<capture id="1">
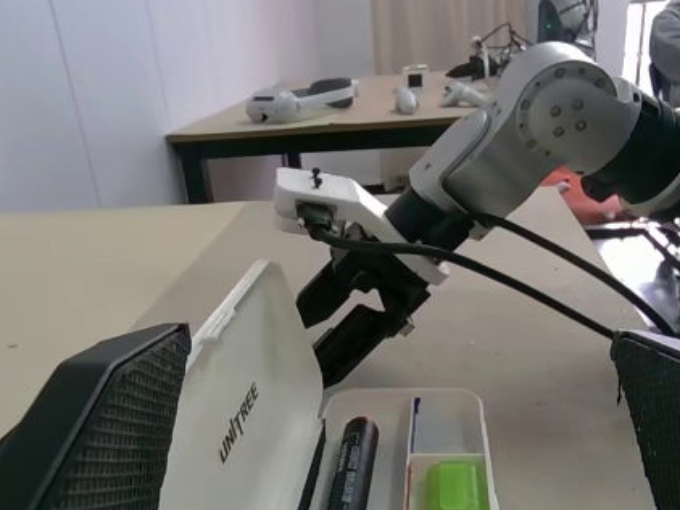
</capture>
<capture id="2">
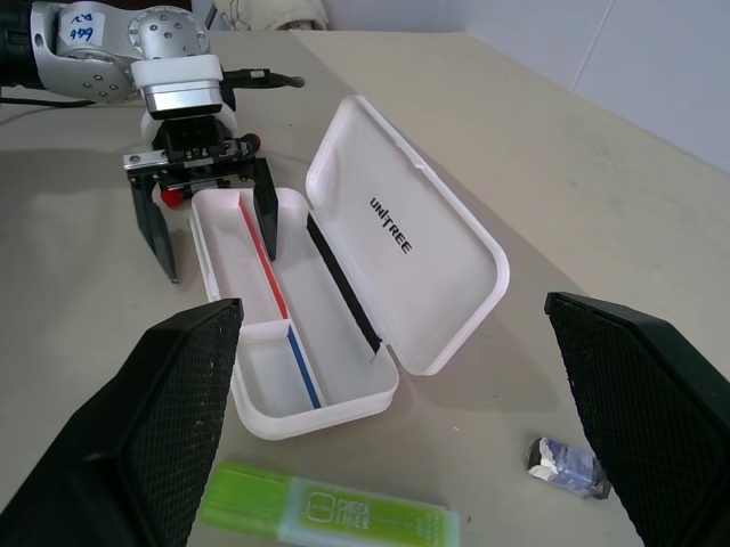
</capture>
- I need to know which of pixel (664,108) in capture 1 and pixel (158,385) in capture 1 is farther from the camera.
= pixel (664,108) in capture 1
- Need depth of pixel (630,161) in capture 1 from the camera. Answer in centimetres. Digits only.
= 34.7
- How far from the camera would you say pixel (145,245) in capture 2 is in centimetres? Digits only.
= 29.7
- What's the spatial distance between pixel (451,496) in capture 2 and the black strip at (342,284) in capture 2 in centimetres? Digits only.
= 14.0
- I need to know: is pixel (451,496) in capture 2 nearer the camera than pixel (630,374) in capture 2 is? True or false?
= False
